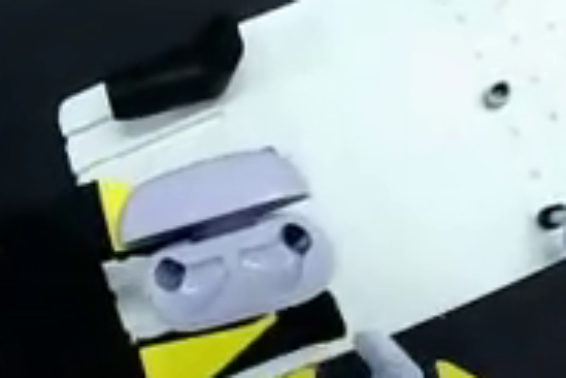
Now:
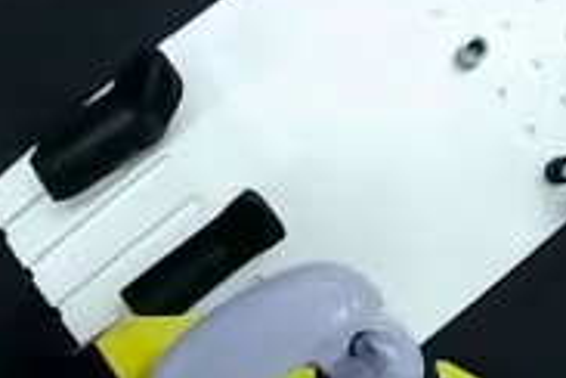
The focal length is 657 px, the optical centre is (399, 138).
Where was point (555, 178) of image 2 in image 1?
[545, 222]
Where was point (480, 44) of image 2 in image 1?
[506, 89]
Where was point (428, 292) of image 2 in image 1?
[410, 291]
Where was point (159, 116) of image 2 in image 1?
[221, 75]
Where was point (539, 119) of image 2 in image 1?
[545, 167]
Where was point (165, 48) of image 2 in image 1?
[241, 26]
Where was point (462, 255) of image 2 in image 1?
[444, 268]
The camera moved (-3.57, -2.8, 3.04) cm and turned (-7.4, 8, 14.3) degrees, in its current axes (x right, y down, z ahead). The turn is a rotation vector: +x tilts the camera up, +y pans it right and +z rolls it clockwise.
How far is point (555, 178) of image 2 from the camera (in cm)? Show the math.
Same point in image 1: (545, 222)
Lens distortion: small
Corrected for the turn = (545, 222) rotated by (7.4, -8, -14.3) degrees = (457, 110)
Parallax in x = 457 − 555 = -98 px
Pixels from centre = 457 − 399 = 58 px
Depth = (focal length × move right − pixels from centre × move ahead) / parallax = (657 × (-3.57) − 58 × 3.04) / (-98) = (-2345.49 − 176.32) / (-98) = -2521.81 / (-98) = 25.7 cm
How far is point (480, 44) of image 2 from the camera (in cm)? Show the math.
Same point in image 1: (506, 89)
Lens distortion: small
Corrected for the turn = (506, 89) rotated by (7.4, -8, -14.3) degrees = (389, -10)
Parallax in x = 389 − 480 = -91 px
Pixels from centre = 389 − 399 = -10 px
Depth = (focal length × move right − pixels from centre × move ahead) / parallax = (657 × (-3.57) − (-10) × 3.04) / (-91) = (-2345.49 − (-30.4)) / (-91) = -2315.09 / (-91) = 25.4 cm
